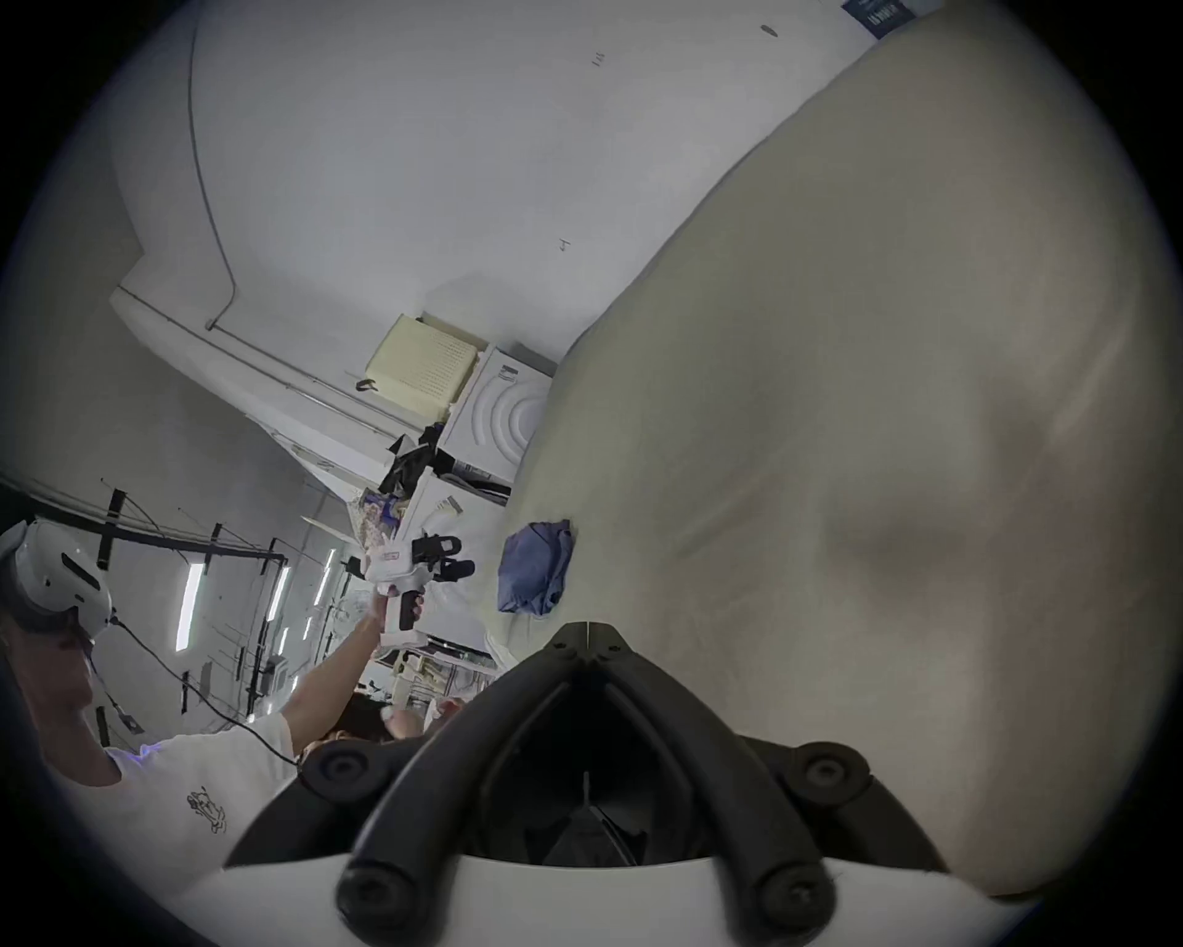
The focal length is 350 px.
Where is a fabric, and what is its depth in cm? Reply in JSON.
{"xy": [532, 573], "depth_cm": 52.7}
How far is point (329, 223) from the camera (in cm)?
103.3
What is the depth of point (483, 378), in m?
1.430
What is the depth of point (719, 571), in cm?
25.0
